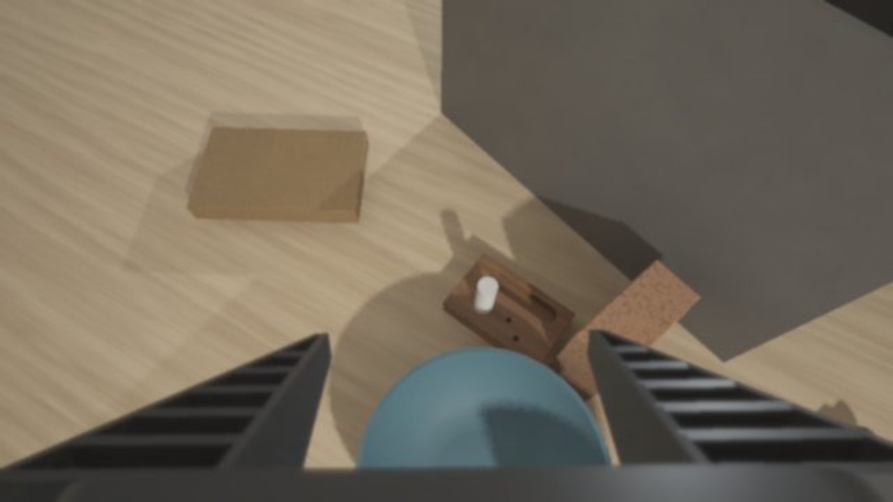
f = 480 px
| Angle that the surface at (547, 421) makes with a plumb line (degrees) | 42 |
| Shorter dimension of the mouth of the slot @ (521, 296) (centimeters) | 1.3 |
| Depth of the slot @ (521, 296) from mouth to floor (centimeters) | 1.0 |
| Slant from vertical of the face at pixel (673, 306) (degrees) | 90 |
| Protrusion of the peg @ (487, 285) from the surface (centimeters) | 3.4 |
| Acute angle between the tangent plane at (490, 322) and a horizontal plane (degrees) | 0 |
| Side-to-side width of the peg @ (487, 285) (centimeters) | 1.3 |
